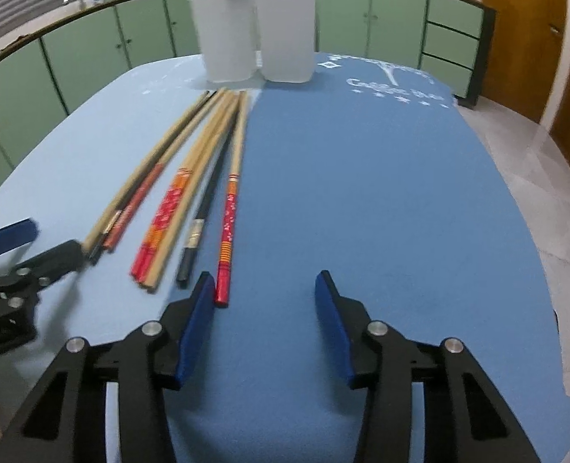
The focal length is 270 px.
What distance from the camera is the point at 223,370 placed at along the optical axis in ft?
0.340

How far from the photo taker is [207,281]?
113 millimetres

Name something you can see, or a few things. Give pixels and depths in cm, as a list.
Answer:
- red-handled chopstick [227,228]: 14.7 cm

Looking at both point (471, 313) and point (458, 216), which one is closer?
point (471, 313)

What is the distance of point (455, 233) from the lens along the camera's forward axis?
0.148 m

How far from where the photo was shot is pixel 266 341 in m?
0.113

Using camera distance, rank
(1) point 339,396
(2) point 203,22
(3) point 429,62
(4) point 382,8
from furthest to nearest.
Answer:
(3) point 429,62 → (4) point 382,8 → (2) point 203,22 → (1) point 339,396

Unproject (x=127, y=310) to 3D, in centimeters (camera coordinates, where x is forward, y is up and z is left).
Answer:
(11.8, -4.3, 8.2)

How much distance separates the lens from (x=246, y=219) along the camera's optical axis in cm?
15.7

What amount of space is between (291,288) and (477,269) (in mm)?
114

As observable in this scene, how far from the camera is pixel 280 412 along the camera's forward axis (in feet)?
0.304

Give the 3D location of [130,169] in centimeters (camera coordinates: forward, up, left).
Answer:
(19.2, 5.1, 12.9)

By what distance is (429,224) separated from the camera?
6.00 inches

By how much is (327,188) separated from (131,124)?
228 millimetres

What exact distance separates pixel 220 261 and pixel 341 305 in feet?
0.225

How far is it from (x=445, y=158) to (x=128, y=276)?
25.5 centimetres

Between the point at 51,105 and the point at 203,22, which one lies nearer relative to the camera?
the point at 203,22

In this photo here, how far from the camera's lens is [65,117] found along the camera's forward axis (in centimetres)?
97.6
